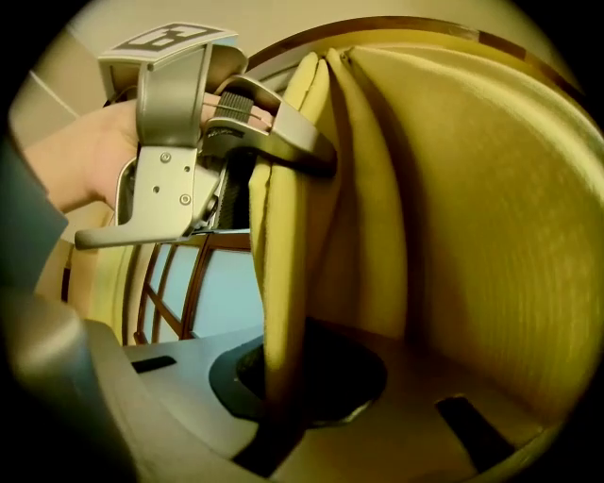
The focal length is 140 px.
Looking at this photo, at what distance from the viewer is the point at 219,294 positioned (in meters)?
0.252

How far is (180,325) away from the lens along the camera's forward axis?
26.1 cm

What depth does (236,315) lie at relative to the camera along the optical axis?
22.0 cm

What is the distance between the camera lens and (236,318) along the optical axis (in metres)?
0.218

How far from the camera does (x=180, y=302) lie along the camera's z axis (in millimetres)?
298

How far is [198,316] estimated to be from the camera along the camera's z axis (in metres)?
0.255

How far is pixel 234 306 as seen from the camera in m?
0.228

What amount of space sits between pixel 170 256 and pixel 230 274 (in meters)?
0.399

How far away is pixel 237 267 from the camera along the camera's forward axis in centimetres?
25.8

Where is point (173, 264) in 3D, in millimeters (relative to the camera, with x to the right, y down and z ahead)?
(-448, 76, 388)

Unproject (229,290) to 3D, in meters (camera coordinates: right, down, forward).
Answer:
(-0.139, 0.090, 0.246)

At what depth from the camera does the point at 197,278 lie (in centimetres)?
29.7

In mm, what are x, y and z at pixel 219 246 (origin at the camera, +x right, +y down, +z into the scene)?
(-196, 9, 306)
